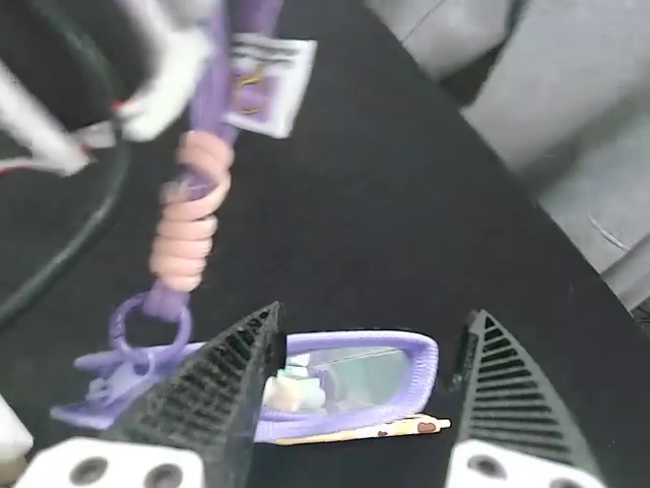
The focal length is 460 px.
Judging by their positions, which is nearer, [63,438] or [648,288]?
[63,438]

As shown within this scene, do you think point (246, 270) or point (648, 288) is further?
point (648, 288)

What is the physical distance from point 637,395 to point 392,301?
0.254 m

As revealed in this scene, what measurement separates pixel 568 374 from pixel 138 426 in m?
0.439

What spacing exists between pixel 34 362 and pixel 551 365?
429 millimetres

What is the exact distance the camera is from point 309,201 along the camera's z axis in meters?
0.435

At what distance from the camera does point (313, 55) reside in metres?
0.511

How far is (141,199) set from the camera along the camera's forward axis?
1.301 feet

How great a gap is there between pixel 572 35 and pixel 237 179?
0.396m

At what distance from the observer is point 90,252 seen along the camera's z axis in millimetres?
369

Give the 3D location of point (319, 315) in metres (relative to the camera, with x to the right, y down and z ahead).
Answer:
(0.000, 0.066, 0.393)

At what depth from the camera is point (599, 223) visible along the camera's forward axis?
564 mm

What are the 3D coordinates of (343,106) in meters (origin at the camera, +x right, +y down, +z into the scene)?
(0.026, -0.141, 0.492)

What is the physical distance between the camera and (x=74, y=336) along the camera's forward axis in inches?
13.46

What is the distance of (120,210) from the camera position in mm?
388

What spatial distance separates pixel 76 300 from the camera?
352 mm

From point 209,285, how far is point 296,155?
156 millimetres

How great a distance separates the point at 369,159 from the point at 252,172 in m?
0.122

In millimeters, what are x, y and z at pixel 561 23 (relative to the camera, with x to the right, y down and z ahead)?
(265, -235, 505)

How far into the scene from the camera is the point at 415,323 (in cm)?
41.1

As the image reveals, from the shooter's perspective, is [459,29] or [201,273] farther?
[459,29]
